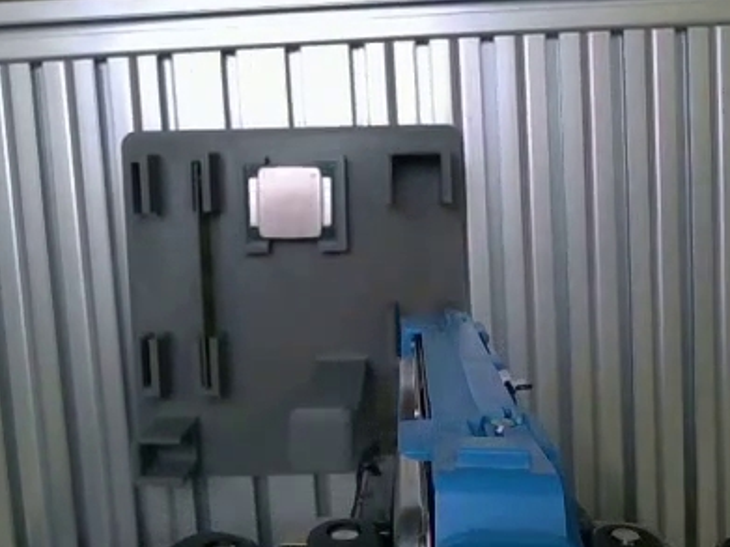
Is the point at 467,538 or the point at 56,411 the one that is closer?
the point at 467,538

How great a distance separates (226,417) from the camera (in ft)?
1.53

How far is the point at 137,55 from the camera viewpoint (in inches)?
17.99

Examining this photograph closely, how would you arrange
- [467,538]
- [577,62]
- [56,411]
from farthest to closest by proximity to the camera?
[56,411] > [577,62] > [467,538]

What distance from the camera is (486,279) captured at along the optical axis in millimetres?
458

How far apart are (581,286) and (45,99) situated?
0.35 m

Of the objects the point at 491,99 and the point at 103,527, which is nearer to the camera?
the point at 491,99

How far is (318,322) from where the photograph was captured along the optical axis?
1.502ft

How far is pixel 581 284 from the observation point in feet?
1.50

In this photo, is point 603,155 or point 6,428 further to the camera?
point 6,428

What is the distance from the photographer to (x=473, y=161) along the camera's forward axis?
45.3 cm

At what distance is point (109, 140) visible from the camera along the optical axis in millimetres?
461

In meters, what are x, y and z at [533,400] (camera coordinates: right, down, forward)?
(0.106, 0.080, 0.463)

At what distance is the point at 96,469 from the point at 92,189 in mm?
178

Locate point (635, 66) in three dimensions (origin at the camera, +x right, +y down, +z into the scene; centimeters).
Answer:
(16.6, -12.7, 44.4)

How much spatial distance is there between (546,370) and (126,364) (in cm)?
26.4

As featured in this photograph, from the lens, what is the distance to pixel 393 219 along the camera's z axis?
17.68 inches

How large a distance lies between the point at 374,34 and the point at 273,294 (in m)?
0.17

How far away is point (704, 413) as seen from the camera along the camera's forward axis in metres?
0.46

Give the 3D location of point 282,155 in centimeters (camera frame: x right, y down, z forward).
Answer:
(-4.9, -7.1, 44.8)

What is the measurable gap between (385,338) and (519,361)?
0.282 feet

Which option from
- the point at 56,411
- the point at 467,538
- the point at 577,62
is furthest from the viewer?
the point at 56,411

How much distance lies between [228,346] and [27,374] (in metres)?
0.13
